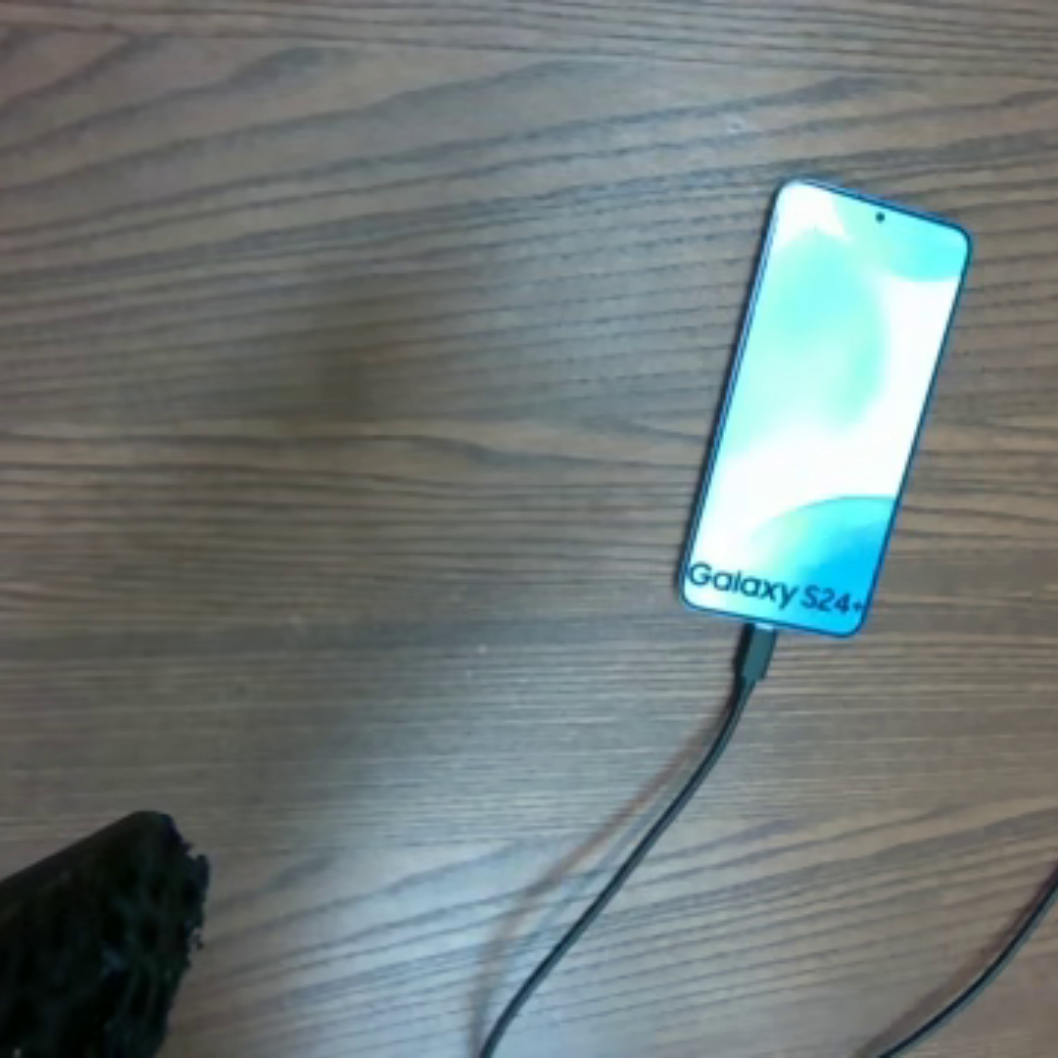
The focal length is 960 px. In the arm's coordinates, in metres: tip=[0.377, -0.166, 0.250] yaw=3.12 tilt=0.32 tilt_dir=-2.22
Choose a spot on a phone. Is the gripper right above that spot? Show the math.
Phone: at (862, 274)
Where the gripper would land: (517, 484)
Gap right in the image ≈ 0.121 m
Gap up in the image ≈ 0.076 m
Image right, in the arm's axes = (cos(yaw), sin(yaw)) = (cos(3.12), sin(3.12)) = (-1.000, 0.022)
Image up, in the arm's axes = (-sin(yaw), cos(yaw)) = (-0.022, -1.000)
Move = gap right · image right + gap up · image up = 0.121 · (-1.000, 0.022) + 0.076 · (-0.022, -1.000) = (-0.123, -0.073) m
Target = tip + move = (0.377, -0.166) + (-0.123, -0.073) = (0.254, -0.239) m
Distance to move = √((-0.123)² + (-0.073)²) = 0.143 m
Lined up (within 0.02 m)? 0.143 ≥ 0.02, so no
